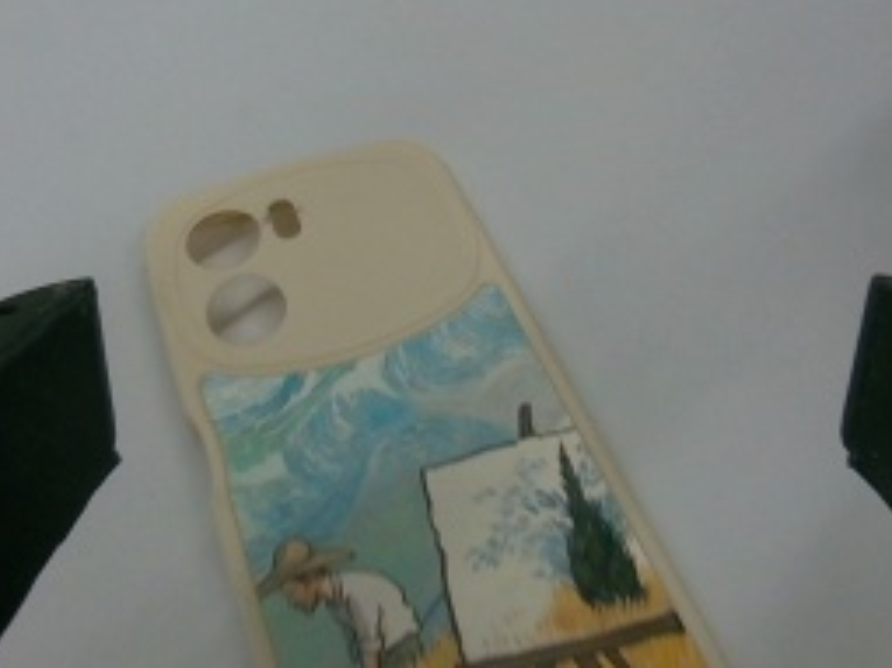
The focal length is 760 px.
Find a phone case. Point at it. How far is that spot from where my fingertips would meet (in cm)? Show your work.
Where the fingertips would meet: at (480, 299), depth: about 11.4 cm
Phone case: at (439, 540), depth: about 16.0 cm
Ahead = object depth - fingertip depth = 16.0 - 11.4 = 4.6 cm
Right of the fingertips: about -0.5 cm
Down from the fingertips: about 5.4 cm
Straight-line distance = sqrt(ahead^2 + right^2 + down^2) = sqrt(4.6^2 + (-0.5)^2 + 5.4^2) = 7.1 cm
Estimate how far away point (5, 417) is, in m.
0.070
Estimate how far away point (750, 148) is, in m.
0.234
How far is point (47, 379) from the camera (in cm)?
7.6
